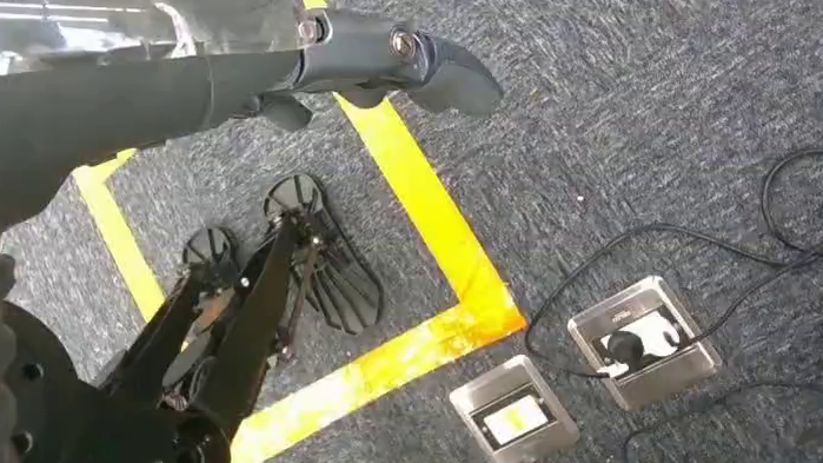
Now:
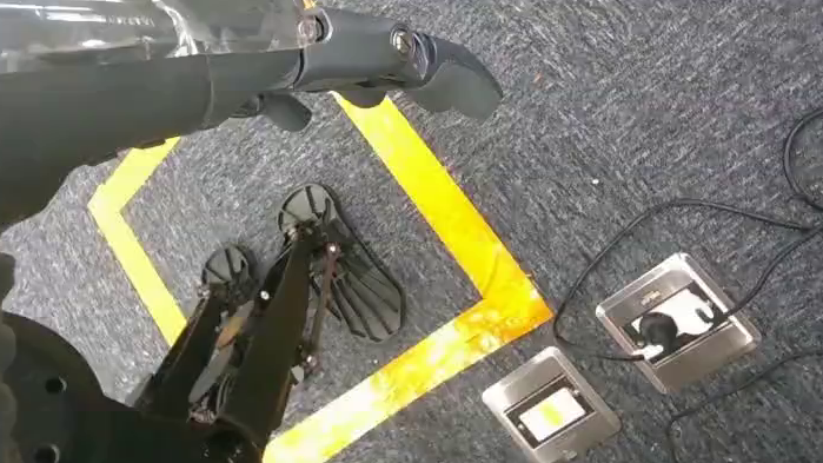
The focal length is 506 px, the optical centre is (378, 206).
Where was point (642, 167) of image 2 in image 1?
[626, 189]
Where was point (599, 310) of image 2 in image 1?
[571, 324]
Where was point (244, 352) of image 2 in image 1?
[220, 341]
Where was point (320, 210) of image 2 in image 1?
[307, 200]
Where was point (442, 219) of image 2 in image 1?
[426, 221]
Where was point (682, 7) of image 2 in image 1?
[682, 36]
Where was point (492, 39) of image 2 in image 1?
[493, 47]
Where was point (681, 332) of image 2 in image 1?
[646, 353]
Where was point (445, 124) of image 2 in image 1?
[439, 127]
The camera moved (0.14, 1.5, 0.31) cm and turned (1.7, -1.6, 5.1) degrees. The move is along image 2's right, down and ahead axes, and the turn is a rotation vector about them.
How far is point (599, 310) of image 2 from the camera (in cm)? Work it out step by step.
In image 1: (571, 324)
Lens distortion: small
With the camera's turn undone = (571, 324) rotated by (-1.7, 1.6, -5.1) degrees = (599, 323)
Shift in y = 323 - 310 = 13 px
Pixels from centre = 323 - 206 = 117 px
Depth = (focal length · move down - pixels from centre · move ahead) / shift = (506 · 1.5 - 117 · 0.31) / 13 = (759 - 36.27) / 13 = 722.73 / 13 = 55.6 cm
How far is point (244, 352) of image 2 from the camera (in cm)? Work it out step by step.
In image 1: (220, 341)
Lens distortion: small
With the camera's turn undone = (220, 341) rotated by (-1.7, 1.6, -5.1) degrees = (247, 369)
Shift in y = 369 - 352 = 17 px
Pixels from centre = 369 - 206 = 163 px
Depth = (focal length · move down - pixels from centre · move ahead) / shift = (506 · 1.5 - 163 · 0.31) / 17 = (759 - 50.53) / 17 = 708.47 / 17 = 41.7 cm
